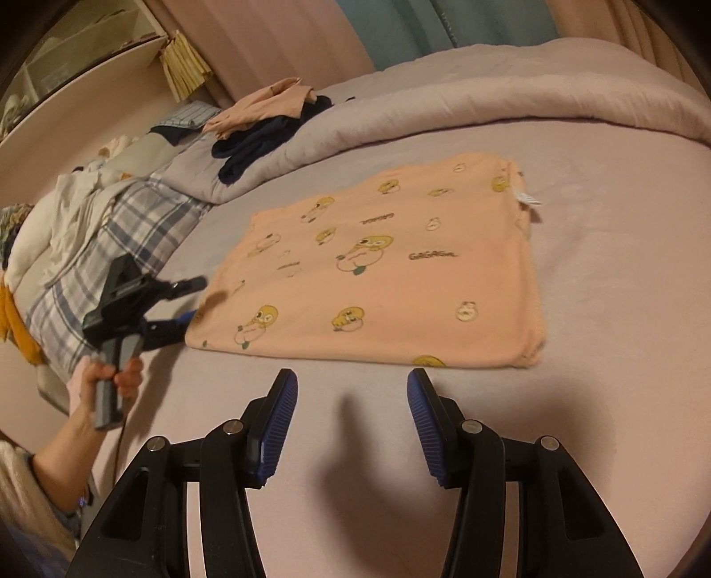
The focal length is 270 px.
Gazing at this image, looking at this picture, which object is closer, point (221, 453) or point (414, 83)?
point (221, 453)

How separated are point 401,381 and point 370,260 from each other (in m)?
0.11

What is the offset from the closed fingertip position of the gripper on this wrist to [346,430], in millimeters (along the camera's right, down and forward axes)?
(-5, 33, 9)

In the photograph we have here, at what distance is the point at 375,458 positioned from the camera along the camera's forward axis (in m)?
0.12

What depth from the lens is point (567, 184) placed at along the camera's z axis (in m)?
0.17

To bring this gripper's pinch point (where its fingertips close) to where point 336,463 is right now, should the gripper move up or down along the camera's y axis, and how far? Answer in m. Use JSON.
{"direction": "down", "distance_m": 0.048}

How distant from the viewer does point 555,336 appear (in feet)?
0.38

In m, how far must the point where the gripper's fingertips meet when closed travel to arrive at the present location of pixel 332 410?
0.04

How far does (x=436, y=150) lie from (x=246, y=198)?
17.82 inches

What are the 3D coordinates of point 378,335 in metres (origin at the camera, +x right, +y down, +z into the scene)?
(0.016, 0.019, 0.169)

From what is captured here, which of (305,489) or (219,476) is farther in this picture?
(305,489)

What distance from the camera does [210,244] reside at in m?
0.48

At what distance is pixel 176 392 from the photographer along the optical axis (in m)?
0.23

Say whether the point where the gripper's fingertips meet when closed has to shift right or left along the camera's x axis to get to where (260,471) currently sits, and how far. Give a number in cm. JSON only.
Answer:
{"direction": "left", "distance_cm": 2.7}

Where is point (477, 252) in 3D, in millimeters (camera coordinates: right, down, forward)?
(86, -36, 172)

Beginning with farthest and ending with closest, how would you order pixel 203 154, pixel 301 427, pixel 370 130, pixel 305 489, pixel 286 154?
pixel 203 154 > pixel 286 154 > pixel 370 130 > pixel 301 427 > pixel 305 489

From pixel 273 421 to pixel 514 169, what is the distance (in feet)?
0.89

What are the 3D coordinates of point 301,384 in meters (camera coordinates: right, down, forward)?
(-0.035, 0.053, 0.172)

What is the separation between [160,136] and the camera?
0.78 m

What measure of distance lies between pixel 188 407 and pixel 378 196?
291 mm

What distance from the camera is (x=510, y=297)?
14.0cm

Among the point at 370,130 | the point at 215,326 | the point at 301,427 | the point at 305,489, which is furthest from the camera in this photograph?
the point at 370,130

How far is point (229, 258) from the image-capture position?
1.200ft

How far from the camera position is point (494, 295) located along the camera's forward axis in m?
0.15

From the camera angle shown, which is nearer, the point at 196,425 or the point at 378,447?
the point at 378,447

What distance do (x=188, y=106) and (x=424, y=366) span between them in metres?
1.56

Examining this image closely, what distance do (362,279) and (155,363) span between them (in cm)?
31.5
